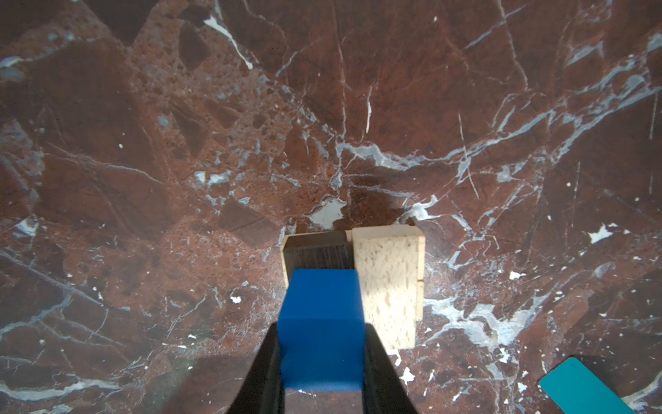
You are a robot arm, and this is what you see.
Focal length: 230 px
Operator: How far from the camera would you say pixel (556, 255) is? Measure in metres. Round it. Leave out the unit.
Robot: 0.14
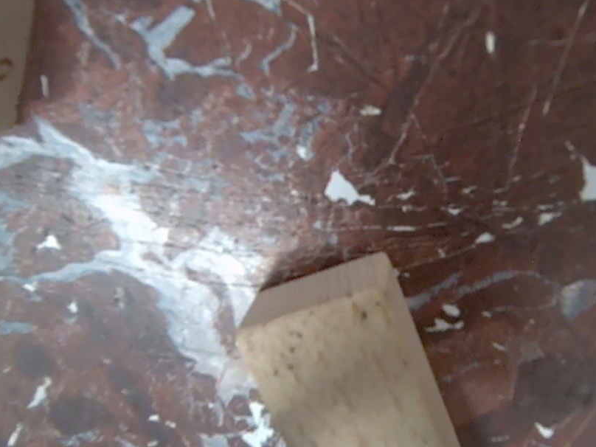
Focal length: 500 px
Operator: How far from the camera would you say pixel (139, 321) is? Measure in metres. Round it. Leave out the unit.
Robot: 0.12
